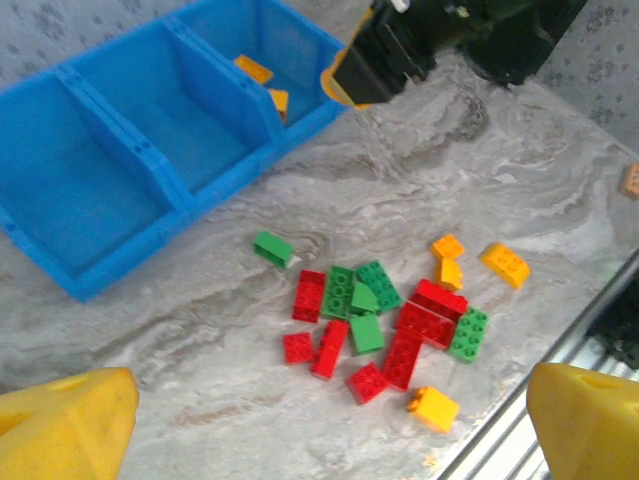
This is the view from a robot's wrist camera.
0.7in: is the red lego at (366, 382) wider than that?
Yes.
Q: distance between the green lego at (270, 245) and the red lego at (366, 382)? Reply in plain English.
Just about 7.7in.
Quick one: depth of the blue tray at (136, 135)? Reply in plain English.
17.2in.
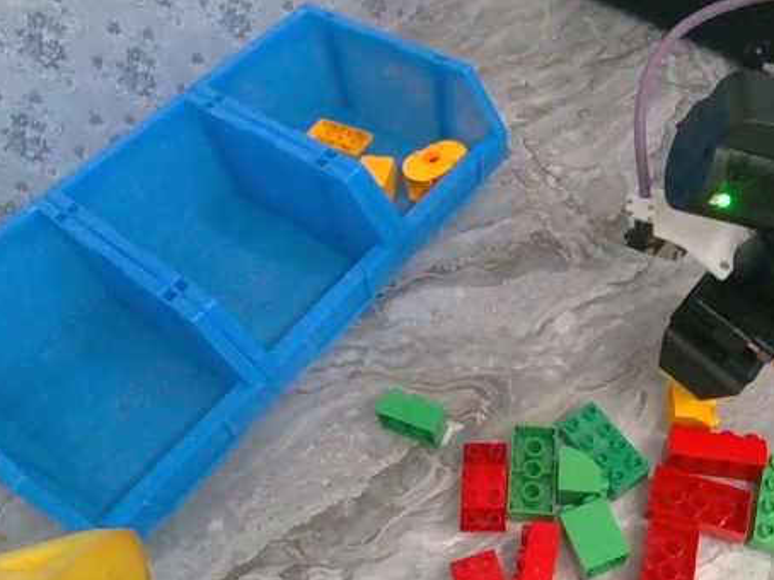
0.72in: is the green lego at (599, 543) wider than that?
Yes.
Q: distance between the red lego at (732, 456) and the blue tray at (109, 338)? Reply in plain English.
Just about 20.1in.
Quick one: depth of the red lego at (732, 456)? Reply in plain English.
17.6in.
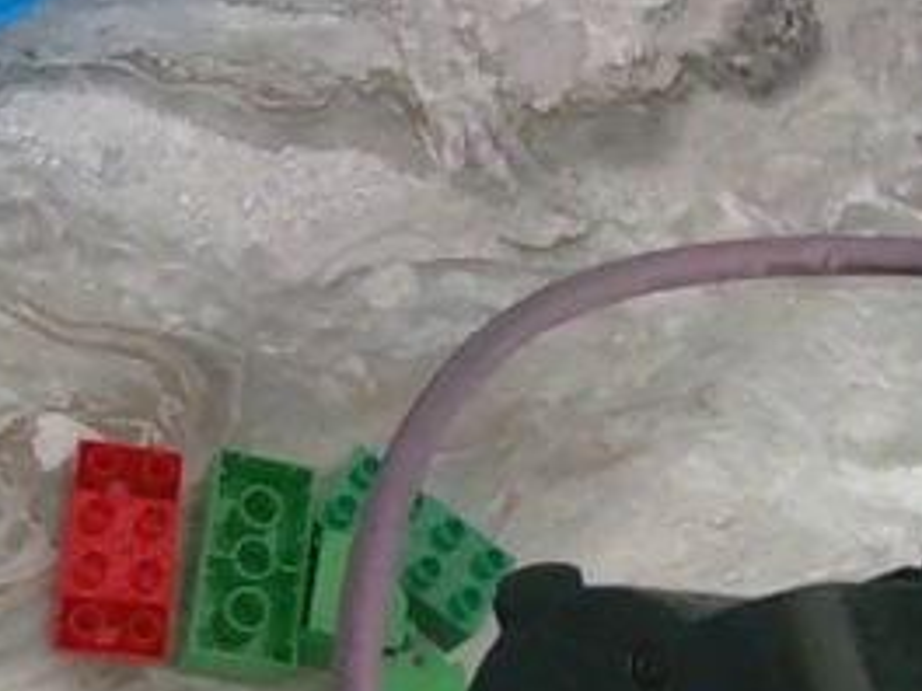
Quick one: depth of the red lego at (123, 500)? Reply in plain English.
15.8in.
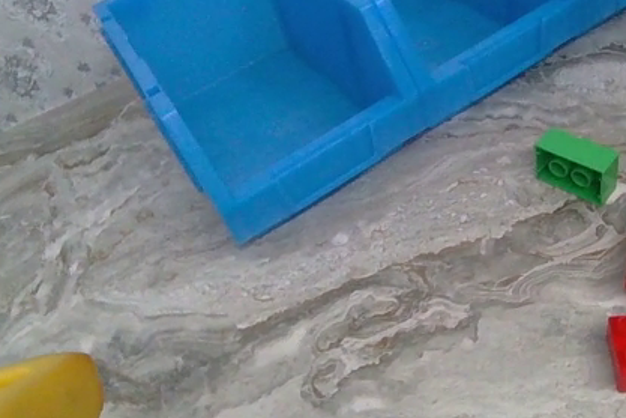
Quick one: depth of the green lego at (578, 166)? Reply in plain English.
14.3in.
